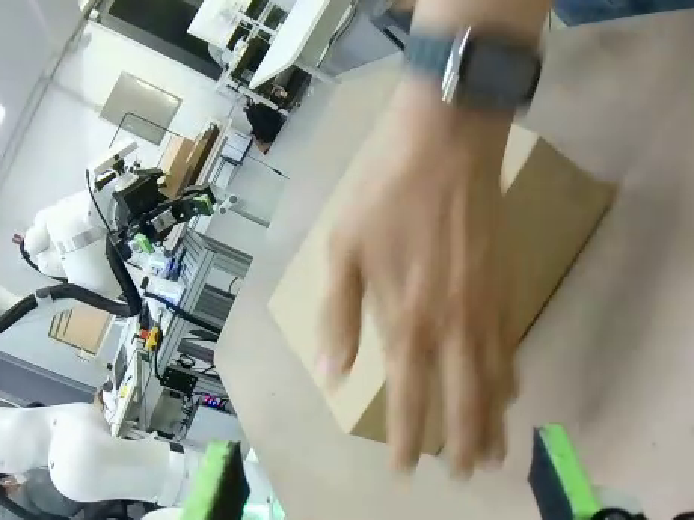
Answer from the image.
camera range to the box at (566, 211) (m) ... 0.35
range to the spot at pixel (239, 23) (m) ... 4.40
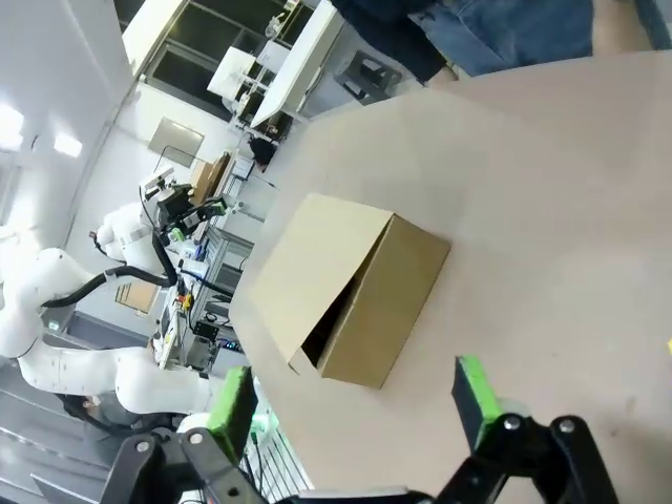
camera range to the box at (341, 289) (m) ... 0.39
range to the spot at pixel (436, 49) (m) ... 0.53
